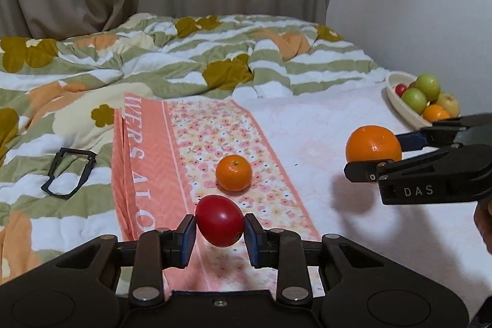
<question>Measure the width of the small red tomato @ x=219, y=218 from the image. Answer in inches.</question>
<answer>1.3 inches</answer>
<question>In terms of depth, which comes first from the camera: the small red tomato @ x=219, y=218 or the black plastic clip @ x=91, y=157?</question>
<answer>the small red tomato</answer>
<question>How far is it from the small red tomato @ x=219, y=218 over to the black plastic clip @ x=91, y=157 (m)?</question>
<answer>0.500 metres</answer>
